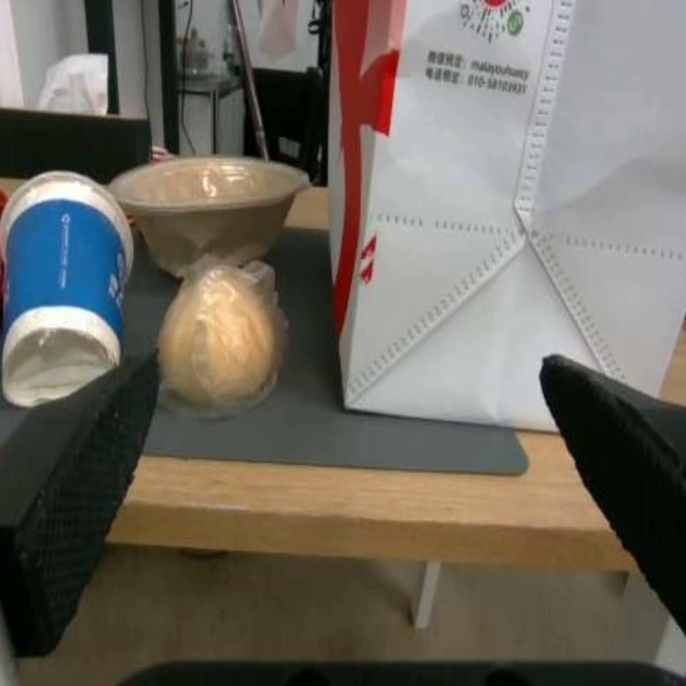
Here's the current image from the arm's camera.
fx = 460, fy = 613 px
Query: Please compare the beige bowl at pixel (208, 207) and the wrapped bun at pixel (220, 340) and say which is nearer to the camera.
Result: wrapped bun
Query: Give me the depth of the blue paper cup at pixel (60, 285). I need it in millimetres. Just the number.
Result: 291
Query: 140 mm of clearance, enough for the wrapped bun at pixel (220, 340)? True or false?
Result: true
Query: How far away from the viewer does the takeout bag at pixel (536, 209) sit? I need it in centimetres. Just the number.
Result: 26.1
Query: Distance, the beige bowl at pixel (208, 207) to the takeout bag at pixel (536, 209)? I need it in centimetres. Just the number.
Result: 26.5
